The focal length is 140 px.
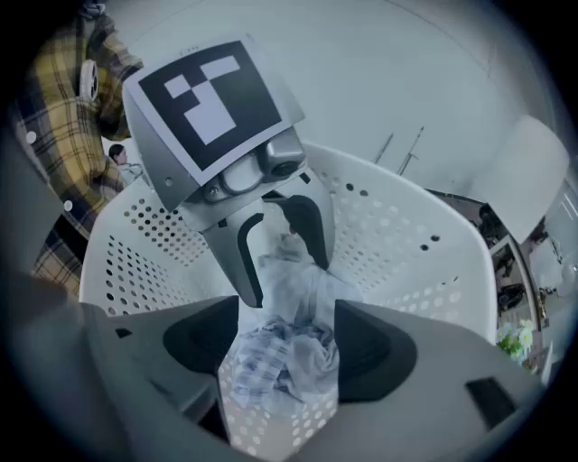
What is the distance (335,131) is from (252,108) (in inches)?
55.73

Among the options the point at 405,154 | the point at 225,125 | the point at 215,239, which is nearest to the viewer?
the point at 225,125

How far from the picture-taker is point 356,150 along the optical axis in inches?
48.80

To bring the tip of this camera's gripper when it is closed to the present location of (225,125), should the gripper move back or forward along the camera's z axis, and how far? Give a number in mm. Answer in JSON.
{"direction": "back", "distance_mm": 28}

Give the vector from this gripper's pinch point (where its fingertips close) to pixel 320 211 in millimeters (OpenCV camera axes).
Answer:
(39, -71, 28)

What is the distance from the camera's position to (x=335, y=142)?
3.916 ft

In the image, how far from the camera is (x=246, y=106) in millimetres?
78

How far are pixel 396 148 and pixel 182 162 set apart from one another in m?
1.848

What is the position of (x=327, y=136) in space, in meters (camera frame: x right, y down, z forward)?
(0.379, -0.904, 1.154)

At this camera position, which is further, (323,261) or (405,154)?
(405,154)

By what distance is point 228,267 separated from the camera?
4.59 inches

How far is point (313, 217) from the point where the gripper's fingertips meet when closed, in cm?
7.9

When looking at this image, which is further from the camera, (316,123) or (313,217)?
(316,123)

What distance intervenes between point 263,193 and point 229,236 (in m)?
0.047

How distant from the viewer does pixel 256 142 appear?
0.080 m

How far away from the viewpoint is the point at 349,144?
1.201 meters

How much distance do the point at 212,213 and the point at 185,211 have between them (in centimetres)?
2.3

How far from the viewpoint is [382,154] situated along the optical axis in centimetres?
122.9

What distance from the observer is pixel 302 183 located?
12.6 centimetres

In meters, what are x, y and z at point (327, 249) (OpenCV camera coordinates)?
(0.043, 0.022, 0.146)

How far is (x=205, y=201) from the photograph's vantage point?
9.9 centimetres

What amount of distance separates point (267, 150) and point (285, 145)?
0.046 feet

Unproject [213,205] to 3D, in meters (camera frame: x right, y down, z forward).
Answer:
(-0.060, -0.019, 0.101)

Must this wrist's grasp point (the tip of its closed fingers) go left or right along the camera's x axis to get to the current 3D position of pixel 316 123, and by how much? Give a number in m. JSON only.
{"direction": "right", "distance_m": 0.266}

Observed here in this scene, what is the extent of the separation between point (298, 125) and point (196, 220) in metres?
1.382

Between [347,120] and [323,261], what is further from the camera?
[347,120]

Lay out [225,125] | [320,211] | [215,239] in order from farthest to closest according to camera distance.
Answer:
[320,211] > [215,239] > [225,125]
